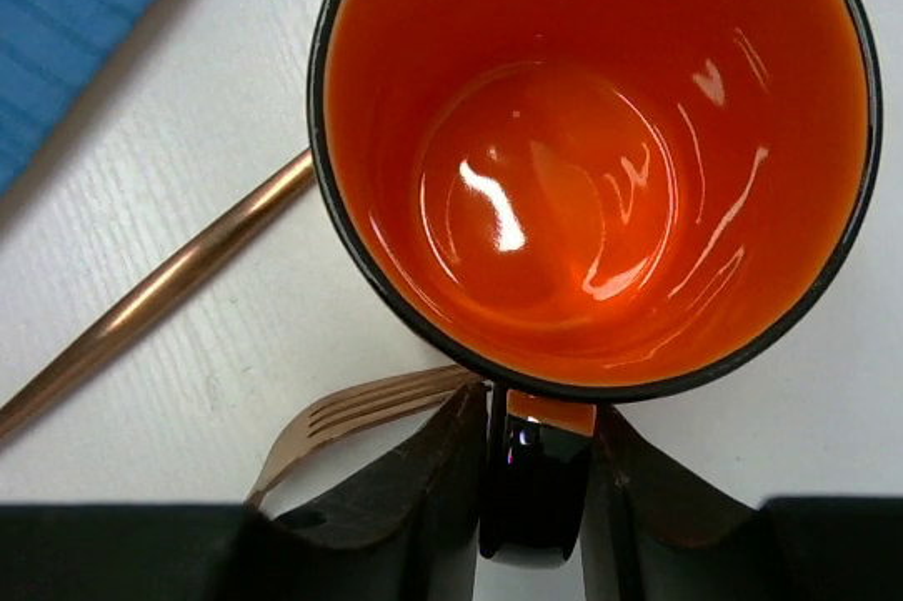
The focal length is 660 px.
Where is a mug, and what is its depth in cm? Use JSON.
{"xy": [593, 125], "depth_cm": 16.3}
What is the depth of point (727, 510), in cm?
7.6
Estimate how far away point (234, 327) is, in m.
0.17
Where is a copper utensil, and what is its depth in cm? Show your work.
Location: (160, 292)
Edges: (140, 281), (165, 312)
Span in the image = sqrt((165 - 140)^2 + (312 - 281)^2) = 40 px
Physical span: about 1.0 cm
Distance = focal length * physical span / span in the image = 660 * 1.0 / 40 = 16.5 cm
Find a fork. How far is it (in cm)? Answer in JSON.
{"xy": [350, 410], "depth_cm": 17.2}
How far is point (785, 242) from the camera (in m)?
0.12
